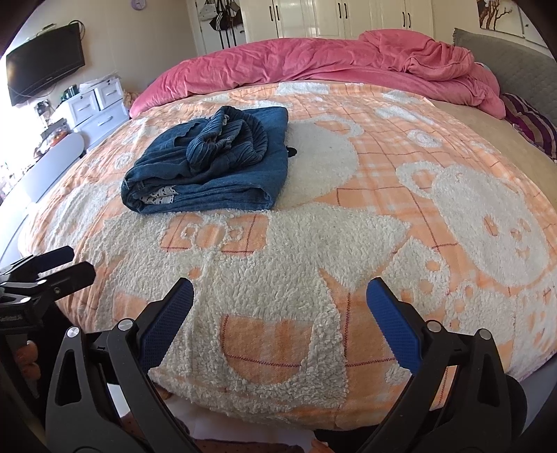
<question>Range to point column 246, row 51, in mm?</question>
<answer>666 millimetres</answer>
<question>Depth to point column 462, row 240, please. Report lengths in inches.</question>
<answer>5.2 inches</answer>
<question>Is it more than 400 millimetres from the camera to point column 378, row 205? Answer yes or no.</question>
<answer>no</answer>
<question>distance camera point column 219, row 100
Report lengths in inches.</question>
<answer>22.6 inches</answer>
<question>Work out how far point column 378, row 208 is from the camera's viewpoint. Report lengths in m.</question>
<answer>0.178 metres</answer>
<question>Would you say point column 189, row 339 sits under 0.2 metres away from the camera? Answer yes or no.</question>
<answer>yes</answer>
